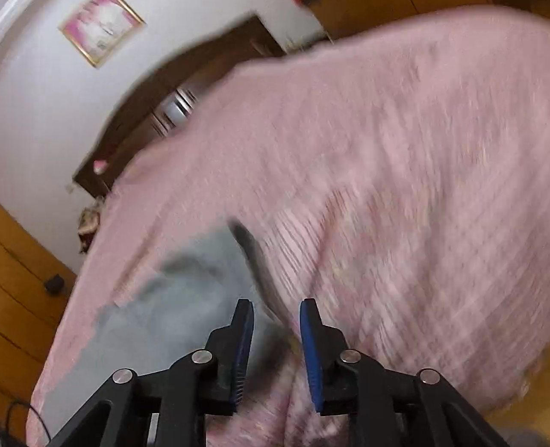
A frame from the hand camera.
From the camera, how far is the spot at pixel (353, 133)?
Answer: ~297 mm
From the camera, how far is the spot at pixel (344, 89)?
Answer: ~403 mm
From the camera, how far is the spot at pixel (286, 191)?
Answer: ~296 mm
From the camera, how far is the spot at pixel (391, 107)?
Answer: ~278 mm
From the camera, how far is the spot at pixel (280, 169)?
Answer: ~346 mm
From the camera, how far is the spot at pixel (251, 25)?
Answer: ~1771 mm
